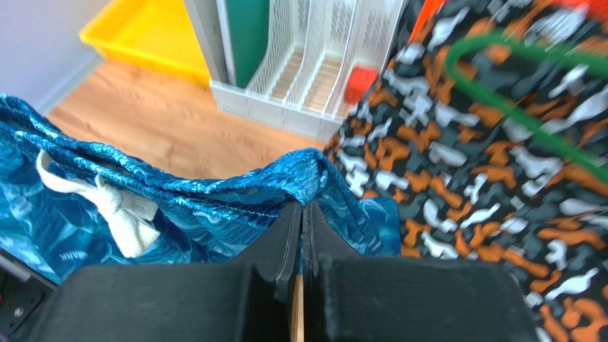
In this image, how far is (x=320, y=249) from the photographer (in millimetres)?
85

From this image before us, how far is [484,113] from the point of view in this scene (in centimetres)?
33.7

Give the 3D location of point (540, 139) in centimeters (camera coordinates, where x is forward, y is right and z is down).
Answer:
(34.7, 26.3, -3.5)

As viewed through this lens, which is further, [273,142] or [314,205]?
[273,142]

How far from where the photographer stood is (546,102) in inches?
11.86

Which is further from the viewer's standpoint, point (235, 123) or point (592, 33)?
point (235, 123)

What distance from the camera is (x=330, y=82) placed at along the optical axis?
73.0 cm

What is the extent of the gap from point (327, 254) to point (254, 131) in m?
0.612

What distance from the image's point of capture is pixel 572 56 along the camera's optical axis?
0.869 feet

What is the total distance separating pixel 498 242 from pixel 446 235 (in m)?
0.070

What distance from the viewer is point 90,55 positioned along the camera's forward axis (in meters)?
0.809

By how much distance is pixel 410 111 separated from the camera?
0.445m

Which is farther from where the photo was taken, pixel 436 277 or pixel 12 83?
pixel 12 83

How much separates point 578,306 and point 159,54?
92.2 centimetres

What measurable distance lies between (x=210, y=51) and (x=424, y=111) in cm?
37.9

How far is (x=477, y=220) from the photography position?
0.443 m

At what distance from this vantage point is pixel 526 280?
1.484ft

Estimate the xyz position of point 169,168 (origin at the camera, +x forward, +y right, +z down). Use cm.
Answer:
(63.2, -27.5, -0.5)

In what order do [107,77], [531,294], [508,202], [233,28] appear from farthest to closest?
[107,77] > [233,28] > [531,294] > [508,202]

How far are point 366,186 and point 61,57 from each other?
0.819 meters

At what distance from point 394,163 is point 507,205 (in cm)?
17.7

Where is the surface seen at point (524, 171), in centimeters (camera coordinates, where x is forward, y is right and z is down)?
(38.4, 27.2, 0.0)

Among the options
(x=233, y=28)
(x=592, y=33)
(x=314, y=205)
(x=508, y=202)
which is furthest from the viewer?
(x=233, y=28)
